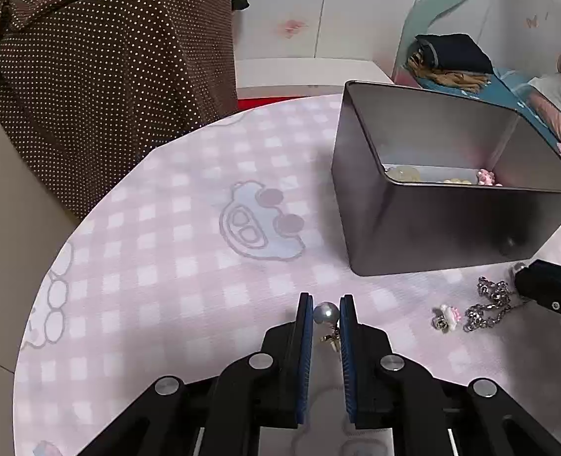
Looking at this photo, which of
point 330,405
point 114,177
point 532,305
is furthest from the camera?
point 114,177

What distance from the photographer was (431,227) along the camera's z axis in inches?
4.97

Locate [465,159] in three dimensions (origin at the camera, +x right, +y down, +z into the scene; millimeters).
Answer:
(146, -56, 207)

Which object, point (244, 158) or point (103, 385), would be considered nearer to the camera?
point (103, 385)

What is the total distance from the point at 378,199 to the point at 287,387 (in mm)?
80

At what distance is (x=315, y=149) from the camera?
0.227 meters

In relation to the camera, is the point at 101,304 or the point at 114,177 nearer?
the point at 101,304

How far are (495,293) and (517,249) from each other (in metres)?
0.033

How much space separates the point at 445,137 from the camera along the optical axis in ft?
0.627

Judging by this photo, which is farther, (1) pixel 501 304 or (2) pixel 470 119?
(2) pixel 470 119

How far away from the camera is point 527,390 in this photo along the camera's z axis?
10.6cm

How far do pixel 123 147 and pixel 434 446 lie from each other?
0.654 m

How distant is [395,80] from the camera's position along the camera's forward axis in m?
1.206

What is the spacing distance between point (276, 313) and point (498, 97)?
138.0cm

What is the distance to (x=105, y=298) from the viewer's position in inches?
5.86

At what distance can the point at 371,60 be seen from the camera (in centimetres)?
117.7

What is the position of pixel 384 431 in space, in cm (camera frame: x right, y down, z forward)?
(4.3, 9.1, 10.7)

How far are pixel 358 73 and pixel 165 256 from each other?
1148mm

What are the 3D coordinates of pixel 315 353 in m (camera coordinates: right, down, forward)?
(0.015, 0.059, 0.133)

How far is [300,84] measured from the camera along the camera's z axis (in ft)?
3.175

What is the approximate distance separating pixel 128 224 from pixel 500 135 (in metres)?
0.279

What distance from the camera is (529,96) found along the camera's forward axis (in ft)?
3.045

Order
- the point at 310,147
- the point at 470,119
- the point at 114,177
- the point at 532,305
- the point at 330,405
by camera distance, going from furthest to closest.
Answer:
1. the point at 114,177
2. the point at 310,147
3. the point at 470,119
4. the point at 532,305
5. the point at 330,405
